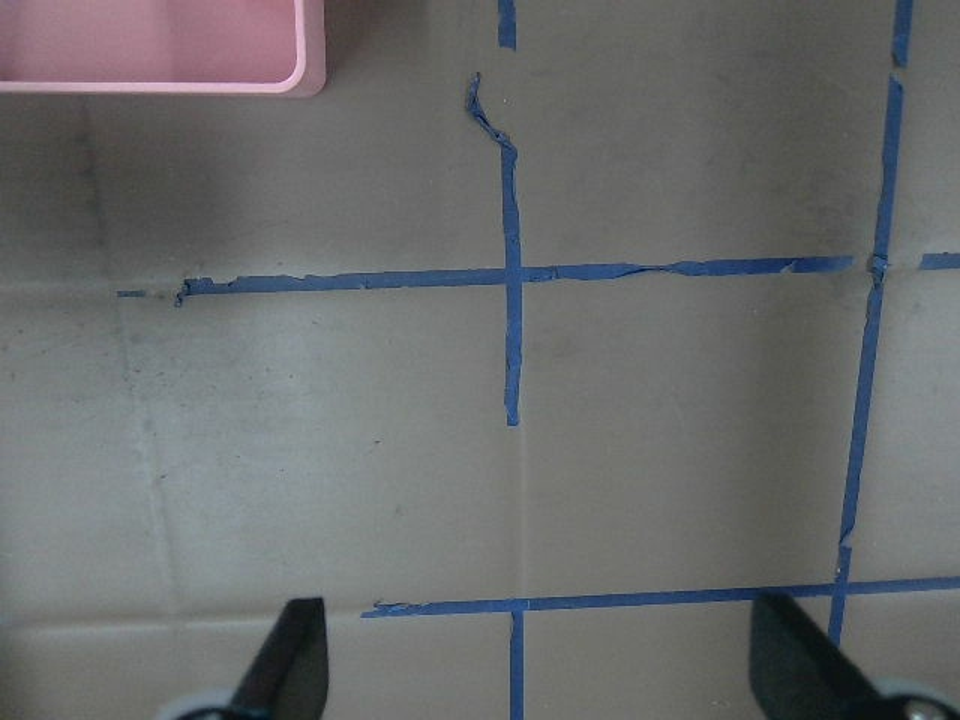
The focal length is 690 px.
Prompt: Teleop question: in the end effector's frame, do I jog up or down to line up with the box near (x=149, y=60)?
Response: Up

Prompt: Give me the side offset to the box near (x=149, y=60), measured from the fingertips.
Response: Left: 20.8 centimetres

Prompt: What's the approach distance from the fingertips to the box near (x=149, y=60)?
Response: 26.5 centimetres

